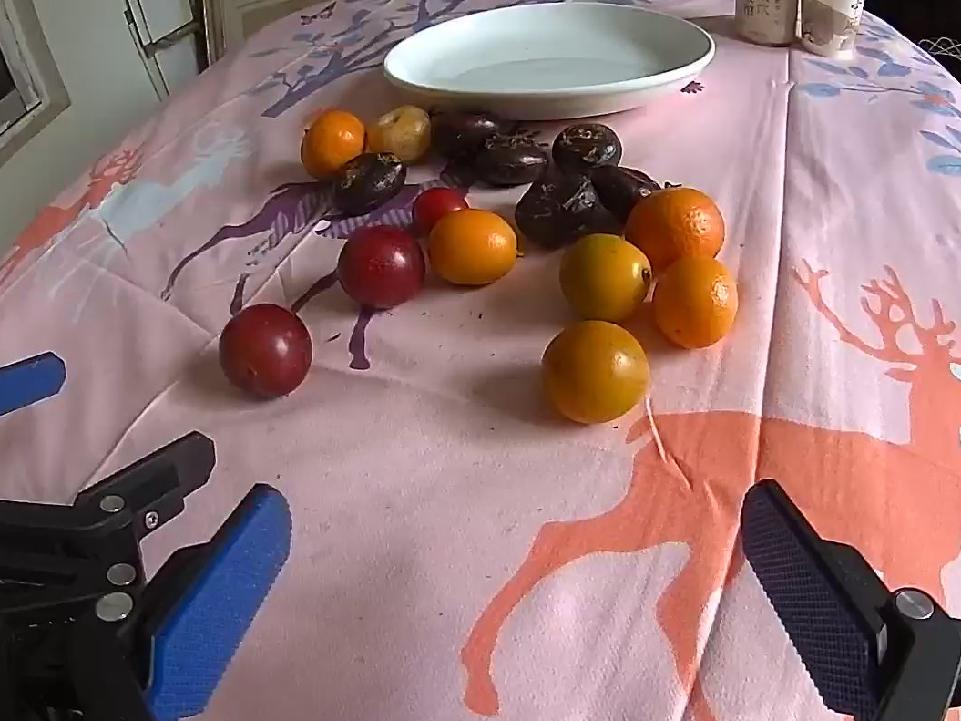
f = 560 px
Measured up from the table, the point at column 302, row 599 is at 0.00 m.
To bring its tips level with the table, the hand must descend 0.05 m.
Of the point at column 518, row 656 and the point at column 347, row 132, the point at column 518, row 656 is lower.
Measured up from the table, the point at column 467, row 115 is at 0.04 m.
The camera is 0.17 m above the table.
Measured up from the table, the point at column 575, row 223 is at 0.02 m.
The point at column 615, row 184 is 0.03 m above the table.
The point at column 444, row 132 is 0.03 m above the table.
